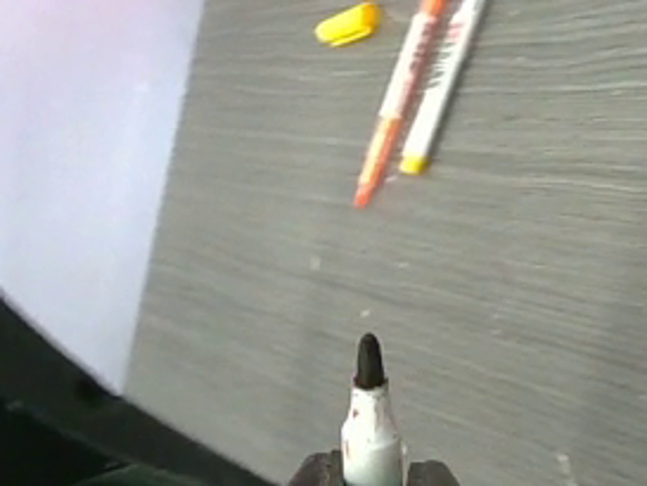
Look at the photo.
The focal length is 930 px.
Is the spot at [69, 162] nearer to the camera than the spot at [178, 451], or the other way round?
spot at [178, 451]
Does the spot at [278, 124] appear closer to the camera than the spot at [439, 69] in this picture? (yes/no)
No
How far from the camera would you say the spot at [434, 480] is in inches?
5.0
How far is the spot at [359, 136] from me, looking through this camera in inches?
18.8
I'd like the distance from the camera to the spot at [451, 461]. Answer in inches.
14.7
